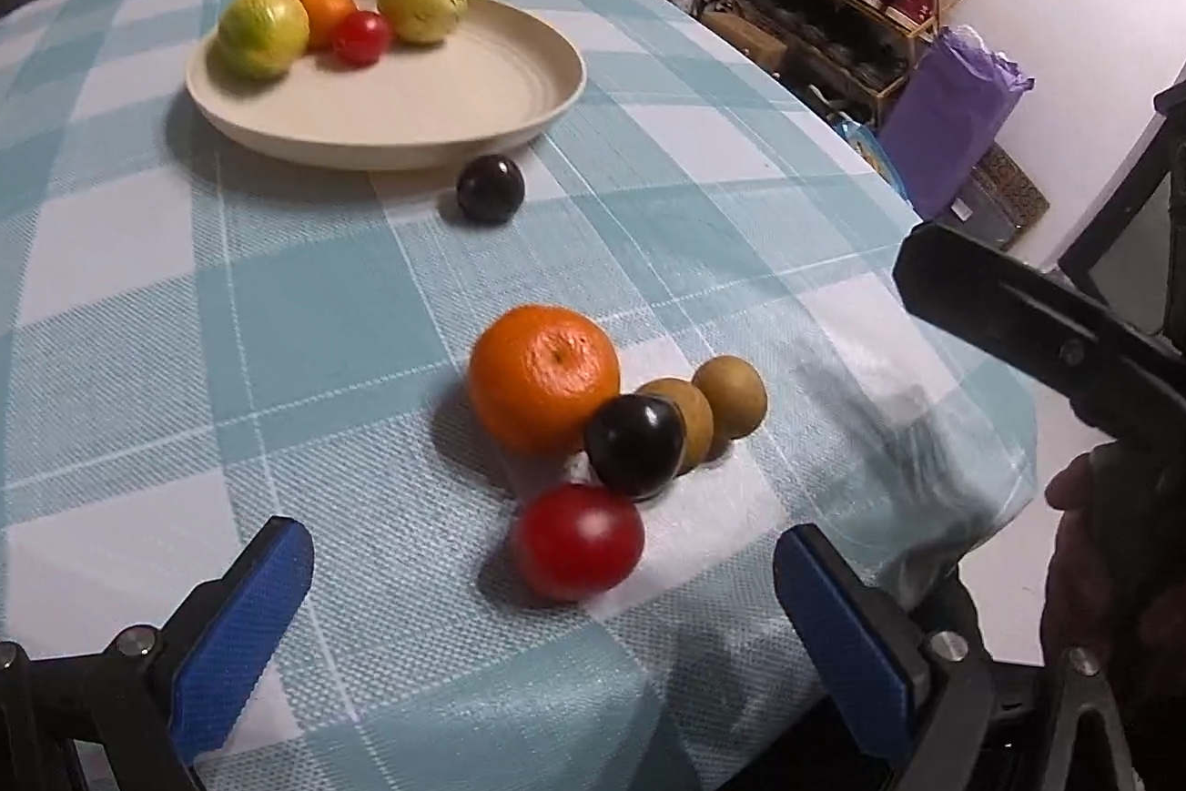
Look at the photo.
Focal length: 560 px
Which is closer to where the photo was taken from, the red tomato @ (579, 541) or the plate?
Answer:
red tomato
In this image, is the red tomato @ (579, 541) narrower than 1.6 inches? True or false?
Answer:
true
